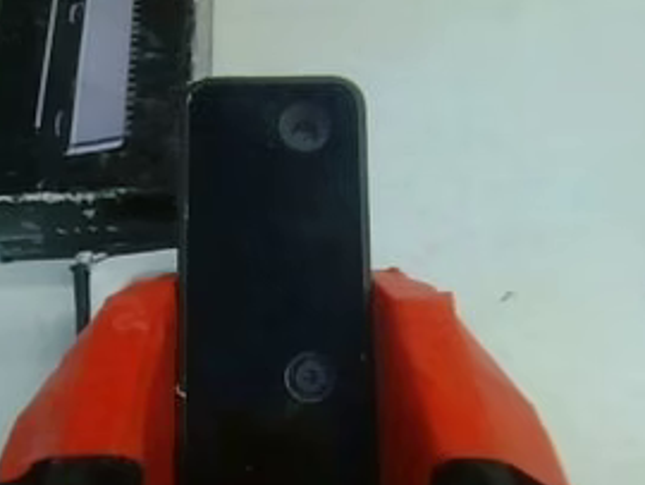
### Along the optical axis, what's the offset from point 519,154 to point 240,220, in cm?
-9.2 cm

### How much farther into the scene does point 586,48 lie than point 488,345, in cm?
5.4 cm

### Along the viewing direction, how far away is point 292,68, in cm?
21.9 cm

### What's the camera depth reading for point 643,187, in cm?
19.9 cm

